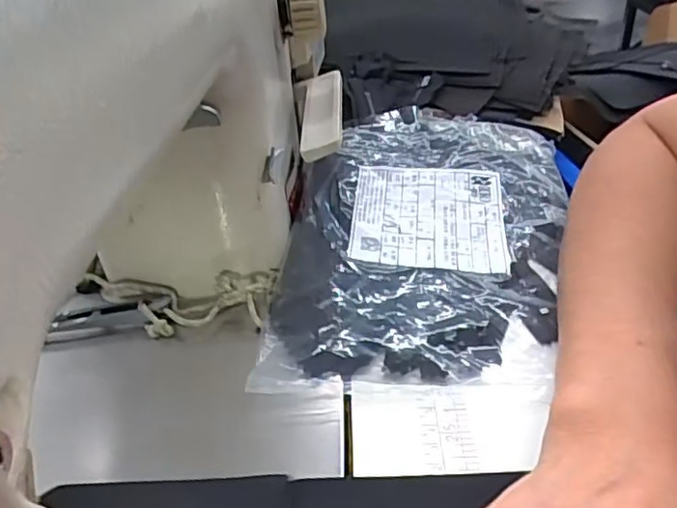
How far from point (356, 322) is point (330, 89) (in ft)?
0.56

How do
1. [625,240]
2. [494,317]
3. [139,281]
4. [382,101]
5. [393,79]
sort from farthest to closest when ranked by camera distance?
1. [393,79]
2. [382,101]
3. [139,281]
4. [494,317]
5. [625,240]

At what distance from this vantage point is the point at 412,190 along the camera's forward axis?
15.62 inches

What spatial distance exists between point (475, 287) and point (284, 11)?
19.2cm

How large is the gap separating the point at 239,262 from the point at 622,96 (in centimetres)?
46.9

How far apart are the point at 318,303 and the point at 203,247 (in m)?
0.07

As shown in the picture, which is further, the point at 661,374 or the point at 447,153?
the point at 447,153

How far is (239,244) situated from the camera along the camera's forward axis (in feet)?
1.15

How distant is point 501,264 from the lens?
14.50 inches

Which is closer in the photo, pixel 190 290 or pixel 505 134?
pixel 190 290

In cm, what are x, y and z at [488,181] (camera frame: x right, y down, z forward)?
(9.5, -4.6, 40.2)

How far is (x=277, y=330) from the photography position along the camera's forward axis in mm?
322

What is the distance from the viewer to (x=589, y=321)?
265 mm

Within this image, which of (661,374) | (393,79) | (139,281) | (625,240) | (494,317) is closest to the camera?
(661,374)

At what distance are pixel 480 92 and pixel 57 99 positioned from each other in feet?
1.07

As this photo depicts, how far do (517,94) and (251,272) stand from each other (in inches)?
11.58

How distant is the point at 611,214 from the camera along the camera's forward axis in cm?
30.4

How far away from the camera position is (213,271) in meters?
0.36

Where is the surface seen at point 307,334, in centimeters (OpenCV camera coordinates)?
(-1.6, 4.0, 31.5)

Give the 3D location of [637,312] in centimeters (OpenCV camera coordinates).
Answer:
(12.3, 2.4, 26.2)

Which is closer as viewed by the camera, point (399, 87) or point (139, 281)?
point (139, 281)

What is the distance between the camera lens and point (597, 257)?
0.956 ft

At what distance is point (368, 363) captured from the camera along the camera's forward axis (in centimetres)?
30.8
